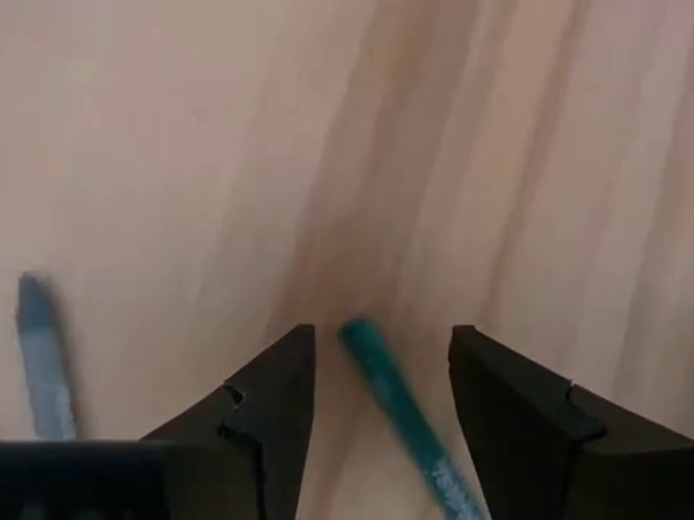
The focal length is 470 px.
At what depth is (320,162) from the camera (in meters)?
0.12

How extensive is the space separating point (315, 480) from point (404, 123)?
0.302 feet

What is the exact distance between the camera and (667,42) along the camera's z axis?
0.401 feet

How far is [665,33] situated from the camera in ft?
0.40

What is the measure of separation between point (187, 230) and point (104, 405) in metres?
0.05

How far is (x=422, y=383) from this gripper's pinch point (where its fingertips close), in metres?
0.02

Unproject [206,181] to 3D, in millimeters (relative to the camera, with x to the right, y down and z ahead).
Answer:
(-35, -20, 117)

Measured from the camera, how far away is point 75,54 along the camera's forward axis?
0.382 feet

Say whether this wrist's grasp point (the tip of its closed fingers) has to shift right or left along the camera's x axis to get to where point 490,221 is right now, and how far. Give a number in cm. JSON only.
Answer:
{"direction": "right", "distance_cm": 2.7}

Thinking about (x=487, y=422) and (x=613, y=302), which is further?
(x=613, y=302)

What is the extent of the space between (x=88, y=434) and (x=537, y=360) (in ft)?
0.37

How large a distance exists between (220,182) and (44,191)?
0.144 feet

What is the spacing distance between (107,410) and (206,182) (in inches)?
2.41

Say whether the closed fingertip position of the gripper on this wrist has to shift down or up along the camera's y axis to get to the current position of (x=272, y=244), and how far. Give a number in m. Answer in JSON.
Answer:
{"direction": "up", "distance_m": 0.023}

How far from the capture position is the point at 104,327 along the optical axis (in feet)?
0.38

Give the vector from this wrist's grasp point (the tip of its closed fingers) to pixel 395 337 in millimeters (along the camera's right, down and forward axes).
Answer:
(3, 0, 8)

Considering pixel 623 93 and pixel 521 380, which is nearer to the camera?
pixel 521 380

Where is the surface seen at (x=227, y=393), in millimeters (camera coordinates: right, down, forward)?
(-18, 20, 70)

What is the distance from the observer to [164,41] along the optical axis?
11.7 centimetres

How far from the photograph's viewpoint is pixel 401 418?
0.11 meters

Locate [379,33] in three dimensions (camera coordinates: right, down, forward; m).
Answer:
(0.008, -0.058, 0.119)

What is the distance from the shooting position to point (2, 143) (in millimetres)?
115

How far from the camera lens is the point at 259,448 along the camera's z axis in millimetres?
58

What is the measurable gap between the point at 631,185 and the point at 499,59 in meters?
0.05

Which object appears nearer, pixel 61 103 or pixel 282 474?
pixel 282 474
